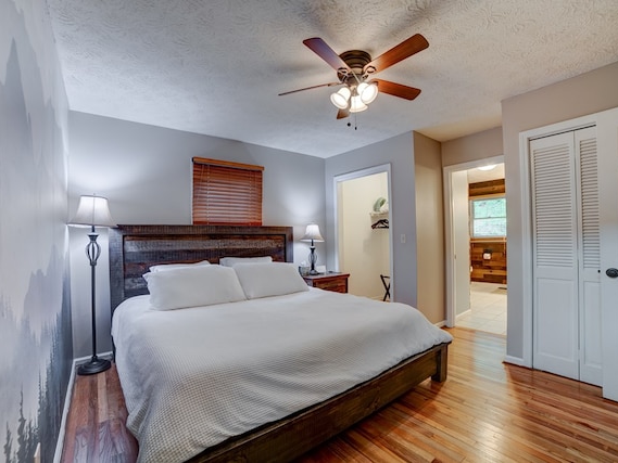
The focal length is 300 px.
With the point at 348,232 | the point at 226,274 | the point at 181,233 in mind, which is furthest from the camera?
the point at 348,232

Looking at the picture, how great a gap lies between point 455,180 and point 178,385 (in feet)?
13.9

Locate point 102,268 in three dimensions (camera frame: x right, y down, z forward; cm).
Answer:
(-209, 37, 300)

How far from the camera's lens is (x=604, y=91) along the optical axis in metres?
2.41

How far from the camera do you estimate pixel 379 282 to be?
5659 millimetres

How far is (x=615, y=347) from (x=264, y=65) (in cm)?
329

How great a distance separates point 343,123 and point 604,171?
2.25 meters

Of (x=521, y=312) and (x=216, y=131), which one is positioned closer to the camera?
(x=521, y=312)

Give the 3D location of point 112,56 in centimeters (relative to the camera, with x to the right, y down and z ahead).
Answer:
(-137, -122, 206)

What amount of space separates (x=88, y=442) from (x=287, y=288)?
180 centimetres

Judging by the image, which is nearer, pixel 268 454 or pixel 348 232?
pixel 268 454

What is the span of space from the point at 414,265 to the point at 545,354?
1.44 metres

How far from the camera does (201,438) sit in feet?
3.98

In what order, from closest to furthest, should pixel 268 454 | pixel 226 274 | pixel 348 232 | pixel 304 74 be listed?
pixel 268 454, pixel 304 74, pixel 226 274, pixel 348 232

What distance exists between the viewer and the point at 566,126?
2.58m

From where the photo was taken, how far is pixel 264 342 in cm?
166

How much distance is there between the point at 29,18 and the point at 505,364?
13.3ft

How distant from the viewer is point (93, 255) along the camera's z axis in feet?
9.01

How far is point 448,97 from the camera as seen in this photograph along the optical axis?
2825 millimetres

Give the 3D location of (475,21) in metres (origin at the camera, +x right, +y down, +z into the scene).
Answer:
(1.00, -1.27, 1.83)

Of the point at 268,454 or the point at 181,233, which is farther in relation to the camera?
the point at 181,233

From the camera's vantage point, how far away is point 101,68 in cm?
219

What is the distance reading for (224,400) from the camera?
4.34ft
